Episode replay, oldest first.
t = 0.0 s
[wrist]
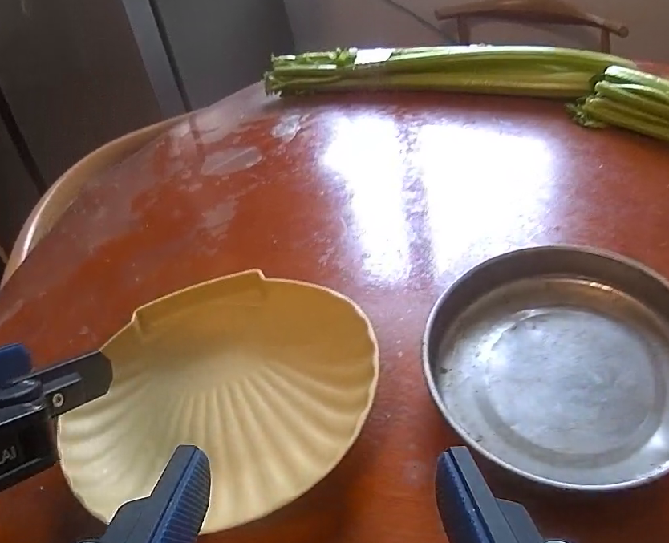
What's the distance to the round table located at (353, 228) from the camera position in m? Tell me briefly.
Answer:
Maybe 0.326 metres.
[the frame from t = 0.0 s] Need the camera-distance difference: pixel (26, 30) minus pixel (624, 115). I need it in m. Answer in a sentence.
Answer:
Pixel (26, 30) is farther by 0.413 metres.
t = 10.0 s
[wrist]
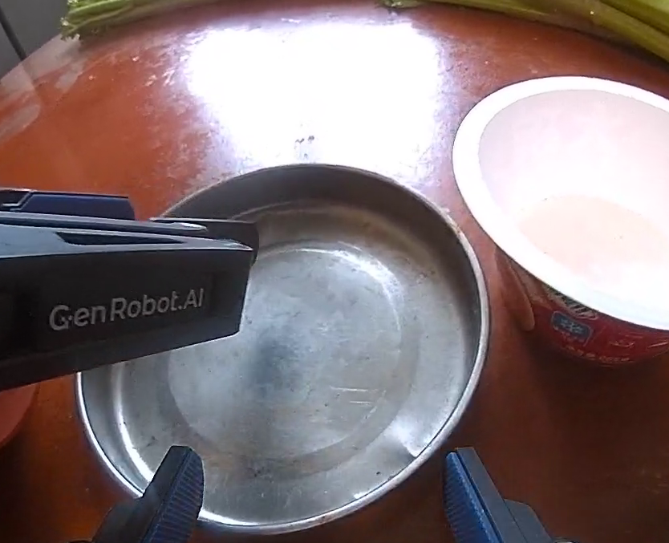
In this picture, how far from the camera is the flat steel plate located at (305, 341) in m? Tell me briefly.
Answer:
Maybe 0.167 metres.
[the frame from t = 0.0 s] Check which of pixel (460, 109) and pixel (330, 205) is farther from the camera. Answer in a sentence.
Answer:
I think pixel (460, 109).
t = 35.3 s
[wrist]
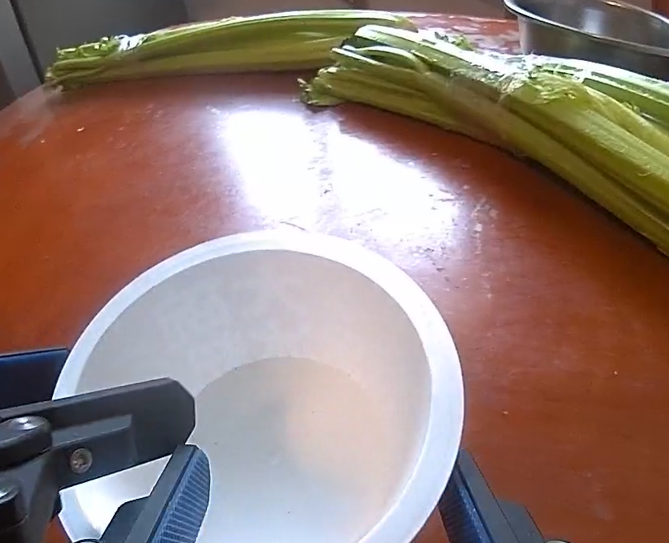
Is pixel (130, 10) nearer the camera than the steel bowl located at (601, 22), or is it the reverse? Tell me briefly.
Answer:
The steel bowl located at (601, 22), it seems.
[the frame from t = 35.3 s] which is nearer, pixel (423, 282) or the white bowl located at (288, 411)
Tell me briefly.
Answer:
The white bowl located at (288, 411), it seems.
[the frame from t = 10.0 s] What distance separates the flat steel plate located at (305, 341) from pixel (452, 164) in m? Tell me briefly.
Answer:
roughly 0.108 metres
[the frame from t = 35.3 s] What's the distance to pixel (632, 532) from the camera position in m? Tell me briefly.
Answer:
Depth: 0.122 metres.
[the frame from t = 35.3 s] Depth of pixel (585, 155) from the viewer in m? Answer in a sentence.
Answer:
The depth is 0.217 metres.
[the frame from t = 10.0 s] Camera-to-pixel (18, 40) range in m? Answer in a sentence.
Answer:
Pixel (18, 40) sits about 0.711 metres away.
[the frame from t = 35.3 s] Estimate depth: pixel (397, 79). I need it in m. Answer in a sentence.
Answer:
That's 0.309 metres.
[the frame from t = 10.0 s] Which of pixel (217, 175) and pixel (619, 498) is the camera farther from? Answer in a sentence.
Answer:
Pixel (217, 175) is the more distant one.
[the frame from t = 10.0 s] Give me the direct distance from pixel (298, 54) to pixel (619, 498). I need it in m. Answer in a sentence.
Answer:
I get 0.305 metres.
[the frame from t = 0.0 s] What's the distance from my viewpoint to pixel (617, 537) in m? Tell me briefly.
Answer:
0.144 metres.
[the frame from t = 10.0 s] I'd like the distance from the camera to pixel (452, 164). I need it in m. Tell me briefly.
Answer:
0.216 metres from the camera.
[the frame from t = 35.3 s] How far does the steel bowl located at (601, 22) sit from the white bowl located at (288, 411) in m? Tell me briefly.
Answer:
Roughly 0.402 metres in a straight line.
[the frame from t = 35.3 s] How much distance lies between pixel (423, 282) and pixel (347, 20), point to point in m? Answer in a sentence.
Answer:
My estimate is 0.259 metres.
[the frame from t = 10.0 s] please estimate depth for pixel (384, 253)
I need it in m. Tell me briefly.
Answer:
About 0.181 metres from the camera.
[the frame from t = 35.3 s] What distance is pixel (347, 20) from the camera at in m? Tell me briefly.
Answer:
Somewhere near 0.362 metres.
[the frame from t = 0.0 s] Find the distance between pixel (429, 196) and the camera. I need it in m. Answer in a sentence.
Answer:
The depth is 0.342 metres.
